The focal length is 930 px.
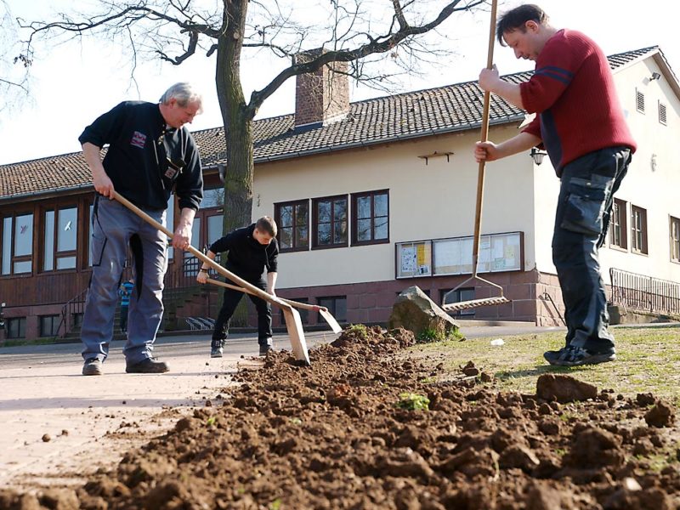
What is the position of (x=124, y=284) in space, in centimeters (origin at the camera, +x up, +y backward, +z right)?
(-73, -2300, -533)

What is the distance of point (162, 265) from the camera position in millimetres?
6930

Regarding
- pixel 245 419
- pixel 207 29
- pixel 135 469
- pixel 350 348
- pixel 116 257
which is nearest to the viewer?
pixel 135 469

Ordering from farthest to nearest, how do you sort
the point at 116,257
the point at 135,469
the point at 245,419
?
the point at 116,257
the point at 245,419
the point at 135,469

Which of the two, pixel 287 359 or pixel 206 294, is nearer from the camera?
pixel 287 359

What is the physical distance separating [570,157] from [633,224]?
68.1ft

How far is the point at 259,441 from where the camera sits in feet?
10.6

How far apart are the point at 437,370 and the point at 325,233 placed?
18517 millimetres

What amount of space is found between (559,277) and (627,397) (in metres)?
1.36

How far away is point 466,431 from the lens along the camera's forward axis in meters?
3.29

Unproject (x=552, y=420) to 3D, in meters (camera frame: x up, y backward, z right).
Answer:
(-0.64, -3.61, 0.82)

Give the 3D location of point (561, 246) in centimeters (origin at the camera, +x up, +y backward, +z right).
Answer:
(5, -553, 132)

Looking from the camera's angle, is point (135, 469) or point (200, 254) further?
point (200, 254)

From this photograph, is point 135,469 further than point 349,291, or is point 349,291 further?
point 349,291

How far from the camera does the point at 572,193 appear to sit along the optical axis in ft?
18.0

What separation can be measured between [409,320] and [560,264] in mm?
5233

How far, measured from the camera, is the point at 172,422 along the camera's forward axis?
4.18 metres

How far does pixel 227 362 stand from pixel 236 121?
13.4 m

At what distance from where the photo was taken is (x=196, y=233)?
2675 centimetres

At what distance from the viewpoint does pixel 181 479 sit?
2652 millimetres

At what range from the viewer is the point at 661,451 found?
305 centimetres

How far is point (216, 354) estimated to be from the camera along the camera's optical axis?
9.02 metres

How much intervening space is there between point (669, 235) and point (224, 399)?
24189 millimetres
